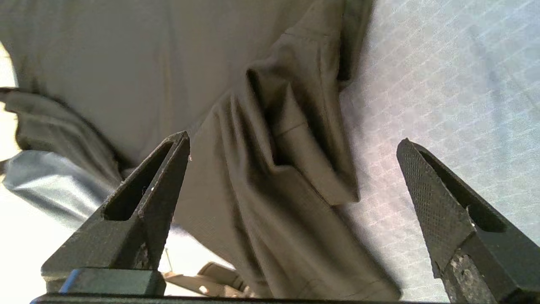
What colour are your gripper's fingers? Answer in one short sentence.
Your gripper's fingers are black.
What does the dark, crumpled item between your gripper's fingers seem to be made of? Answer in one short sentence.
It seems to be made of fabric.
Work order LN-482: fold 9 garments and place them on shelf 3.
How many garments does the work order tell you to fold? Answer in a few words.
9 garments
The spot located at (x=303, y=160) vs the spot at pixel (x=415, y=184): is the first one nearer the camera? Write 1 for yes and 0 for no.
0
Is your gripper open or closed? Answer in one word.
Open
